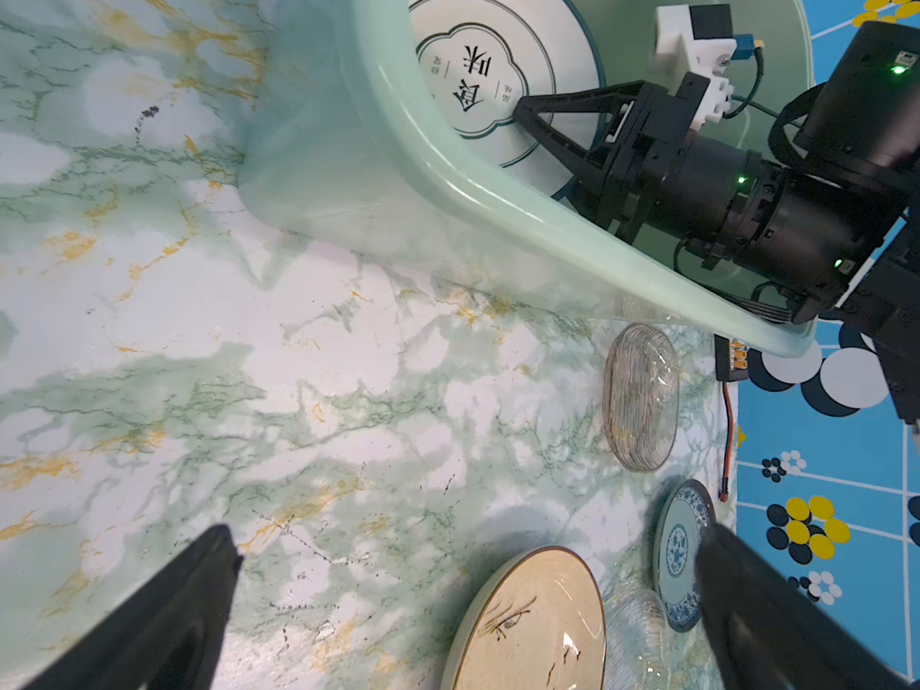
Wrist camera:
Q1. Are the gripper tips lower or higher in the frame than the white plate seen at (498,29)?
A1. lower

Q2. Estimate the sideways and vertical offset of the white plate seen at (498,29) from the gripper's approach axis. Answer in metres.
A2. 0.026 metres right / 0.085 metres up

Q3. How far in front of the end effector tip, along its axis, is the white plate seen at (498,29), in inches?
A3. approximately 11.2 inches

